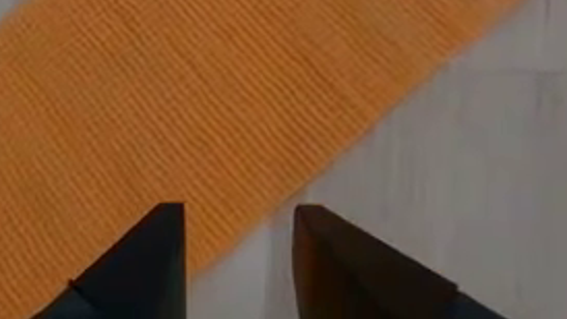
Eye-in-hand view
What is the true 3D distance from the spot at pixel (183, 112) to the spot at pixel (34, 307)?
6.9 cm

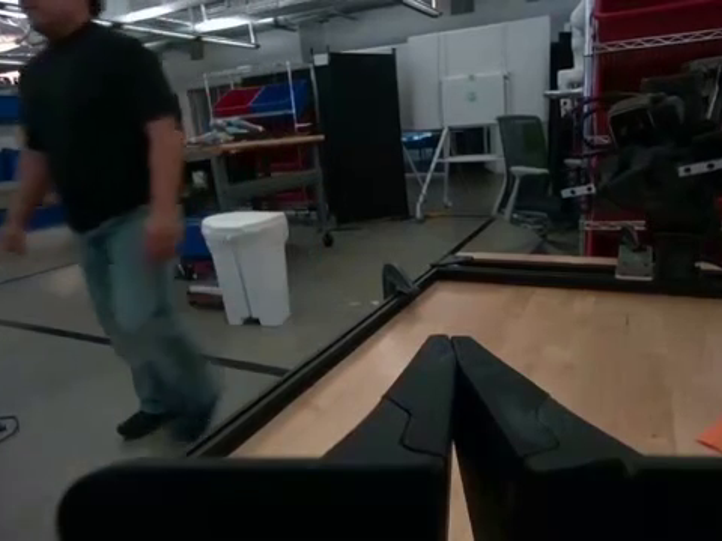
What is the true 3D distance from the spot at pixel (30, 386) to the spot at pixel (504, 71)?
429.8 cm

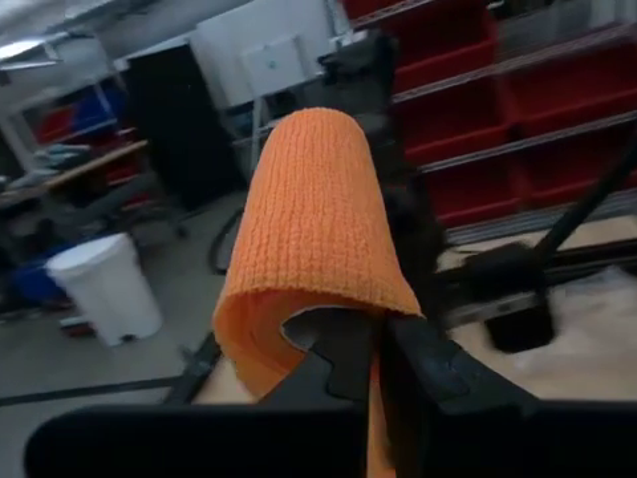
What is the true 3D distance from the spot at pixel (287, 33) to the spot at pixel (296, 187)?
480.5 cm

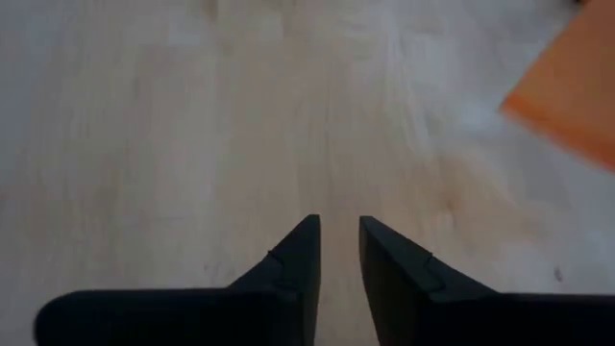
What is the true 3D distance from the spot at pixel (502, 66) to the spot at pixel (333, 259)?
20.6 cm

